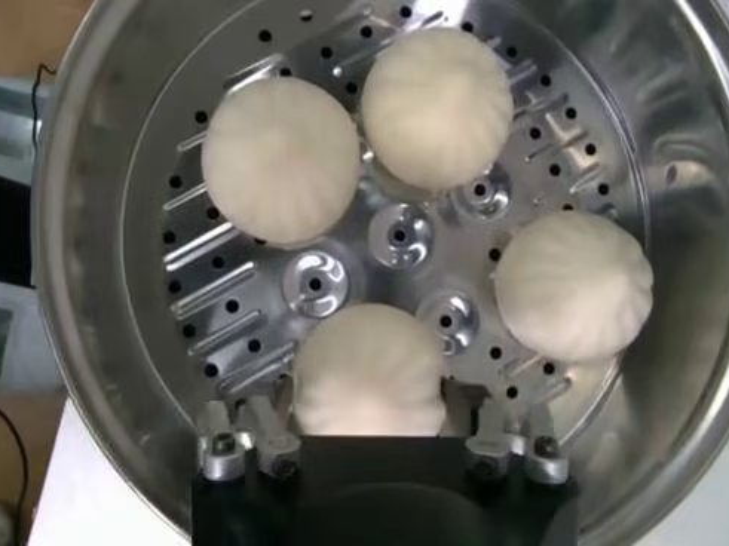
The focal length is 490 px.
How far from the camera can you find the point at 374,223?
0.851 feet

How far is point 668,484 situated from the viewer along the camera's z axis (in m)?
0.201

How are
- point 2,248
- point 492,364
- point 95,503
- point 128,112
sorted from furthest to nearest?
1. point 2,248
2. point 95,503
3. point 492,364
4. point 128,112

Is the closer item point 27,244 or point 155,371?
point 155,371

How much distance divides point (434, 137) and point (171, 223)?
13.4 centimetres

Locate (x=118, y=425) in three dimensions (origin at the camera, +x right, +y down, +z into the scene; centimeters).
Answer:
(-9.0, 5.5, 17.4)

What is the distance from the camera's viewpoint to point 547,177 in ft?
0.920

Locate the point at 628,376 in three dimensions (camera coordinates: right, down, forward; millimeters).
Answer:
(140, 55, 264)

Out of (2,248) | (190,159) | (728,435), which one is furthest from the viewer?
(2,248)

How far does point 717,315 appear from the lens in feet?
0.736

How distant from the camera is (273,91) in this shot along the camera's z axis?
21.4cm

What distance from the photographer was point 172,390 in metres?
0.233

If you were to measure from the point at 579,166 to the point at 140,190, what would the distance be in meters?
0.237

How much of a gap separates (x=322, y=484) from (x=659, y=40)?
0.790 ft

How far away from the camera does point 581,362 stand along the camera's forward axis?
0.826 ft

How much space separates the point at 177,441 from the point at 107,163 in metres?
0.127

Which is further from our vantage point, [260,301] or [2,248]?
[2,248]

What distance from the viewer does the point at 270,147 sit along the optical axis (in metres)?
0.208

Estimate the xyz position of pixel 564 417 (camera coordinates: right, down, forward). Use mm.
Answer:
(109, 79, 271)

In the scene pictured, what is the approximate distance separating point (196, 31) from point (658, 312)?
273 mm

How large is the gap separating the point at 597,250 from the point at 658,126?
8.1cm

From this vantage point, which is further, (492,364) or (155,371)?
(492,364)

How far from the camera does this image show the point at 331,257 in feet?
0.836
